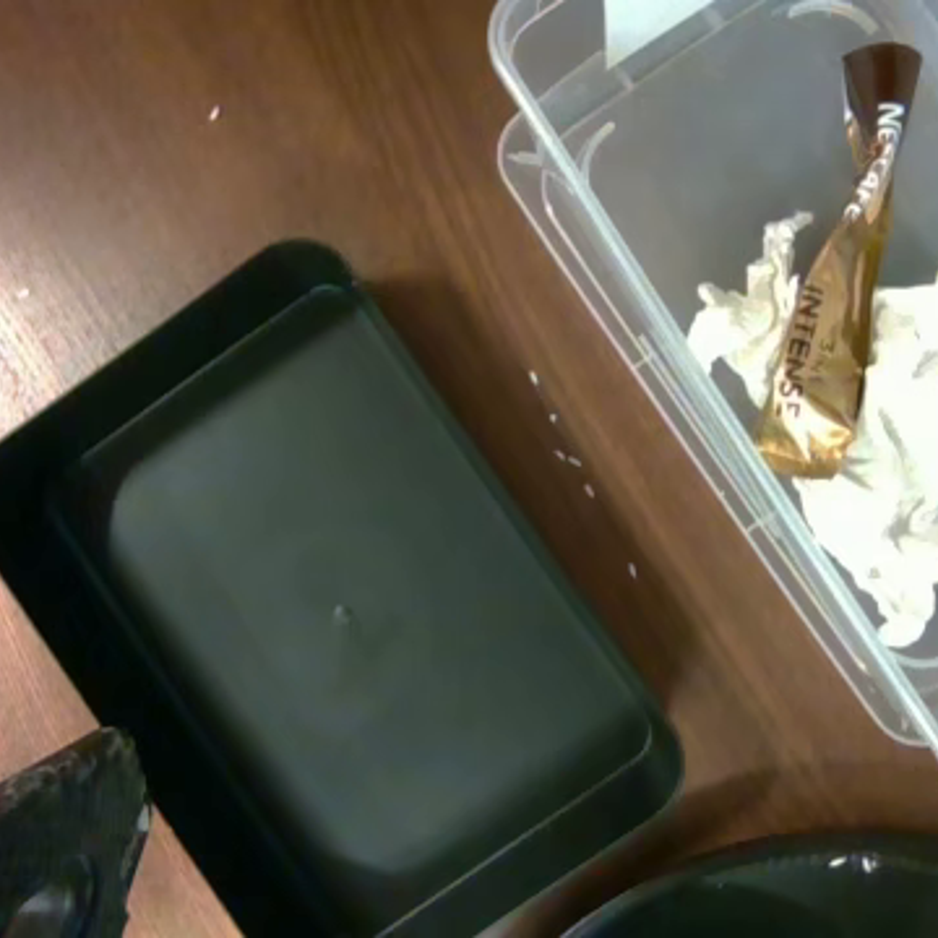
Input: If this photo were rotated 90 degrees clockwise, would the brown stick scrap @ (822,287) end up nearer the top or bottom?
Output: Bottom
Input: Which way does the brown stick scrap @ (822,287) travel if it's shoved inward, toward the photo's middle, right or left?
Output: Left
